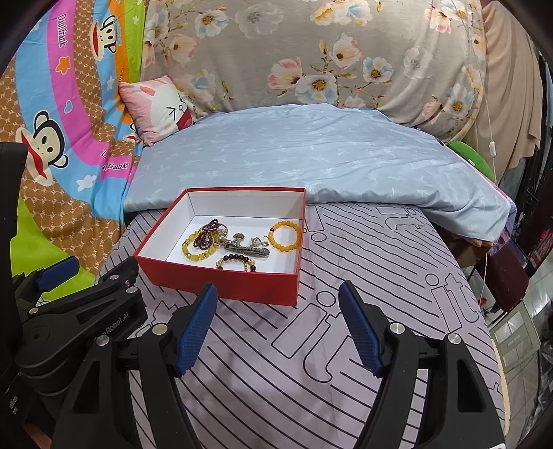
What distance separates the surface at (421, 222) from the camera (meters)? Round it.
Its depth is about 0.38 meters.
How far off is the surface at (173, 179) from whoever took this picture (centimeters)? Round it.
Close to 47 centimeters.
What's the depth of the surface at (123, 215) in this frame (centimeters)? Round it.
The surface at (123, 215) sits about 43 centimeters away.
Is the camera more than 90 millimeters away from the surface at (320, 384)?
Yes.
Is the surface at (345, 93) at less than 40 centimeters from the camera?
No.
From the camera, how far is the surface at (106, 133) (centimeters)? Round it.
I'd estimate 50 centimeters.
